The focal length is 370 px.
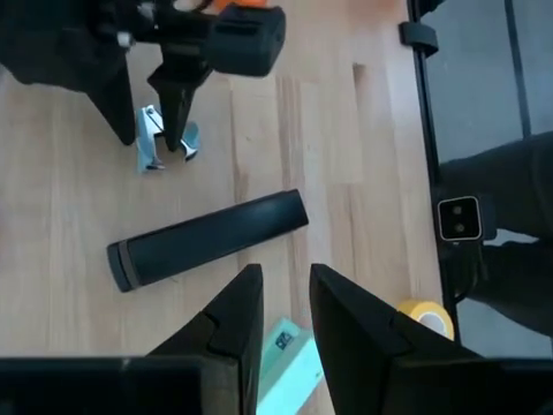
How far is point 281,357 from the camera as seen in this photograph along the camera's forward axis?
0.898 feet

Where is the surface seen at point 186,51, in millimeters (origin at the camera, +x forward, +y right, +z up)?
(208, -51, 88)

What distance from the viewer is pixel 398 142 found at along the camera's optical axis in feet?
1.363

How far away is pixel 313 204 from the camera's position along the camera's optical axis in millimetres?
353

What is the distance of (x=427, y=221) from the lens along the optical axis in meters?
0.417

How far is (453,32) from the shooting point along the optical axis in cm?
191.8

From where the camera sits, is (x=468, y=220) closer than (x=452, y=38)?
Yes

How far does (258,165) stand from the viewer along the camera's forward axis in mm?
333

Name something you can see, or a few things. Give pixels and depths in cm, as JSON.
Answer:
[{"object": "stapler", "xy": [209, 238], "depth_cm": 24.6}]

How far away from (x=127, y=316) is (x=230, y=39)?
201 mm

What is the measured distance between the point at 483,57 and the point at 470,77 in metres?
0.186

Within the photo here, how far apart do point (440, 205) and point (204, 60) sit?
0.314 metres

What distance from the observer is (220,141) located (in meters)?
0.320

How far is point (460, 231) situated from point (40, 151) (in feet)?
1.267

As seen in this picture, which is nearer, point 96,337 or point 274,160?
point 96,337

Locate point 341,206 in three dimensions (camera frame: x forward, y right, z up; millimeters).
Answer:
(367, 62, 1)

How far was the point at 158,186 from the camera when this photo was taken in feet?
0.949
